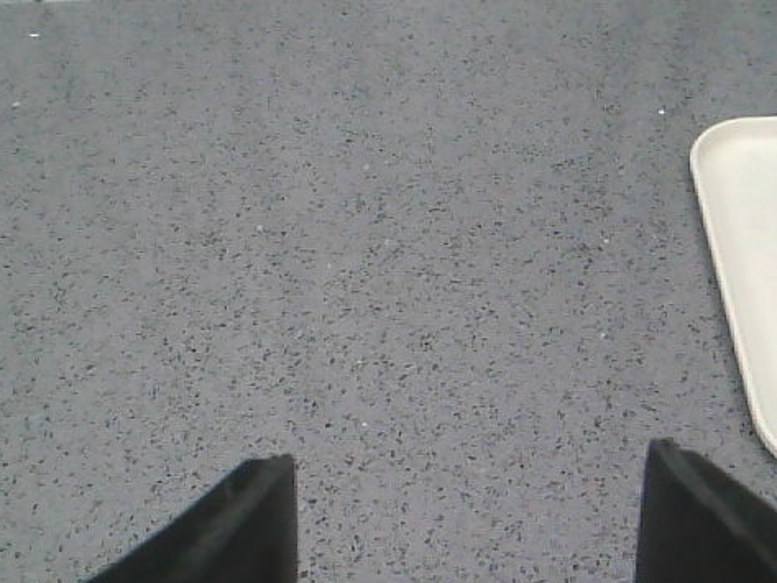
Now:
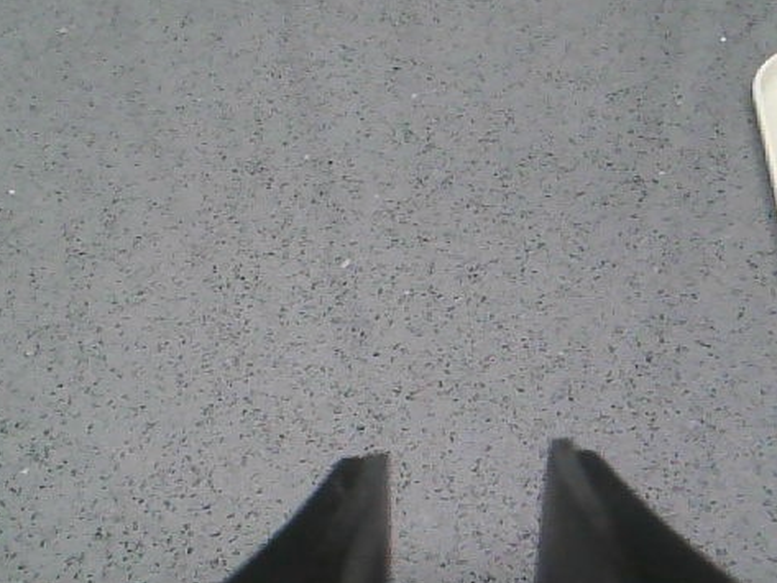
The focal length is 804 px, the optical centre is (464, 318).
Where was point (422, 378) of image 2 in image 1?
[375, 448]
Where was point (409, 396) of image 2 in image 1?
[361, 467]
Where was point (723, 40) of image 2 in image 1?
[662, 113]
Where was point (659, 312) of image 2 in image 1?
[606, 377]
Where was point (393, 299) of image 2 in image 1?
[345, 369]
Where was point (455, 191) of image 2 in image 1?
[407, 260]
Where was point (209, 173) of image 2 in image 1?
[161, 245]
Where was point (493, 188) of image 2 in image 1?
[444, 256]
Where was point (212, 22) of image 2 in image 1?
[167, 95]
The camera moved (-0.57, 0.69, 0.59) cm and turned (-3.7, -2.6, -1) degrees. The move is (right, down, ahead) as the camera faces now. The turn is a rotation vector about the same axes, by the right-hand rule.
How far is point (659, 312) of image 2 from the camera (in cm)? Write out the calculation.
Match in image 1: (606, 377)
Lens distortion: small
With the camera's turn undone = (606, 377) rotated by (3.7, 2.6, 1) degrees = (643, 328)
Shift in x = 643 − 659 = -16 px
Pixels from centre = 643 − 464 = 179 px
Depth = (focal length × move right − pixels from centre × move ahead) / shift = (804 × (-0.57) − 179 × 0.59) / (-16) = (-458.28 − 105.61) / (-16) = -563.89 / (-16) = 35.2 cm
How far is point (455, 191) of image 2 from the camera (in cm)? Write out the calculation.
Match in image 1: (407, 260)
Lens distortion: small
With the camera's turn undone = (407, 260) rotated by (3.7, 2.6, 1) degrees = (445, 207)
Shift in y = 207 − 191 = 16 px
Pixels from centre = 207 − 318 = -111 px
Depth = (focal length × move down − pixels from centre × move ahead) / shift = (804 × 0.69 − (-111) × 0.59) / 16 = (554.76 − (-65.49)) / 16 = 620.25 / 16 = 38.8 cm
